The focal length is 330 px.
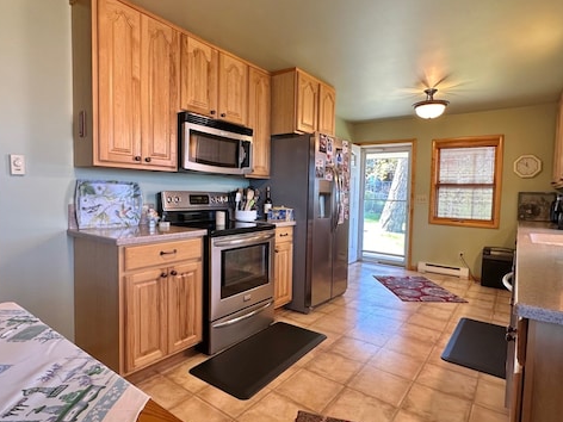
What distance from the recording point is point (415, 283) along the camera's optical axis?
454cm

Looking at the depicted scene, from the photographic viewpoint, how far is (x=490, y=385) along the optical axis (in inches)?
86.0

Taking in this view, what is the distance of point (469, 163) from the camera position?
486cm

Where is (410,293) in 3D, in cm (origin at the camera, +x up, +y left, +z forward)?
(-100, -156, 406)

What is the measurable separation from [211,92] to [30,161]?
140 centimetres

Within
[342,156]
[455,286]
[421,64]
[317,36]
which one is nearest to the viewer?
[317,36]

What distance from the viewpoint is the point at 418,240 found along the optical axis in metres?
5.26

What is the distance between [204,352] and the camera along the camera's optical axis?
97.8 inches

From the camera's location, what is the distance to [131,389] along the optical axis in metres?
0.70

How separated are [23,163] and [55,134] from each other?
28 centimetres

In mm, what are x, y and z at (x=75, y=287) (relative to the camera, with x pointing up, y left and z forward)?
(-524, 1406, 2273)

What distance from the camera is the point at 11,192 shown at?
2.01m

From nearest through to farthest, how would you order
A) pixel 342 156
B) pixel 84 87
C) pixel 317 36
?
1. pixel 84 87
2. pixel 317 36
3. pixel 342 156

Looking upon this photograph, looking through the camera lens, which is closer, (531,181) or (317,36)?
(317,36)

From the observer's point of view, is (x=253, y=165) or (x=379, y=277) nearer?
(x=253, y=165)

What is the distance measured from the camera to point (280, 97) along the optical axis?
339cm

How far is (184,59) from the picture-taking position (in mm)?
2569

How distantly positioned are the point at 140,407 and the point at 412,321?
3.05m

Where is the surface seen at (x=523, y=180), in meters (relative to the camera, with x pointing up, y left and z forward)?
(0.41, -3.22, 4.50)

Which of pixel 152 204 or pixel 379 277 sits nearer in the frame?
pixel 152 204

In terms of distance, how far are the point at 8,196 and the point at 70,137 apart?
53cm

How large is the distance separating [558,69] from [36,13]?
4.25 metres

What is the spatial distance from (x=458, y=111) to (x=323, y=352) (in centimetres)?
396
